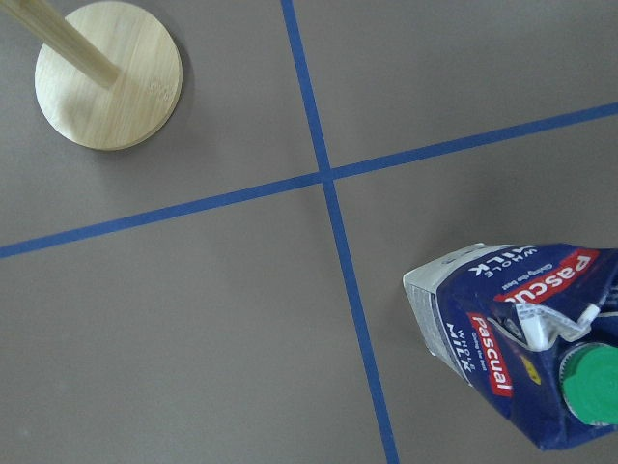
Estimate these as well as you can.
What distance separates the spot at column 447, row 217 from the spot at column 444, row 154 (centimeters)? No need to be exact. Tell me briefly.

About 5 centimeters, straight-line.

Work out how far the spot at column 310, row 331 is from the camera's viewpoint. (Unit: centimeters) No need to be exact. Tell me briefly.

Looks like 38 centimeters.

i need the depth for the spot at column 444, row 154
(Unit: centimeters) No need to be exact. Tell me briefly.

Depth: 38 centimeters.

Depth to the spot at column 178, row 180, please. (Unit: centimeters) No need to be exact. Tell me briefly.

Maybe 39 centimeters.

For this image, determine the depth of the spot at column 499, row 44. (Unit: centimeters) No need to be exact. Tell me briefly.

Roughly 39 centimeters.

What's the distance to the spot at column 208, row 161 from the camera position (centimeters)? No need to be exact. Answer in a sentence.

Its depth is about 39 centimeters.

